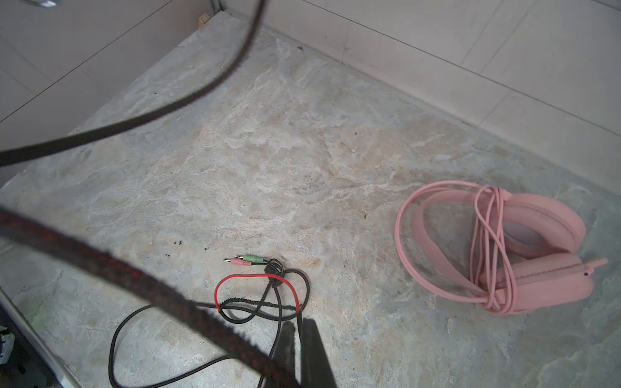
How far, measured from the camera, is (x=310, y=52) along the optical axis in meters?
0.543

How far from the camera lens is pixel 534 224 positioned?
288 millimetres

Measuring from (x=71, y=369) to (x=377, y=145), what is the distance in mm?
598

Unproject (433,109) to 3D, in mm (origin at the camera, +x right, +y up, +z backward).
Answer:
(286, 199, -465)

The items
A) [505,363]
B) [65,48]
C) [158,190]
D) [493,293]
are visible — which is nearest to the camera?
[493,293]

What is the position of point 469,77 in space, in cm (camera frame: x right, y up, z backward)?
(32.3, 23.3, -41.3)

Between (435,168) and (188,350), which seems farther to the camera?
(435,168)

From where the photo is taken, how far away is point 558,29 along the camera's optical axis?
1.026ft

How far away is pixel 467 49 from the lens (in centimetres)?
38.6

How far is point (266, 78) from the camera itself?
19.76 inches

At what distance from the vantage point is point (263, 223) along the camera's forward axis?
380 mm

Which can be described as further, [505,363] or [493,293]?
[505,363]

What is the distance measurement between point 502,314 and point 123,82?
2.808 feet

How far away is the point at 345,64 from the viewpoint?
539 millimetres

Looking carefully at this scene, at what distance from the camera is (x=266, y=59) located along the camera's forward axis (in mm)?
524

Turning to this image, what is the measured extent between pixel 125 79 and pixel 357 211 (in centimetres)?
63.5

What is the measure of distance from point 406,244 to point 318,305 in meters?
0.174
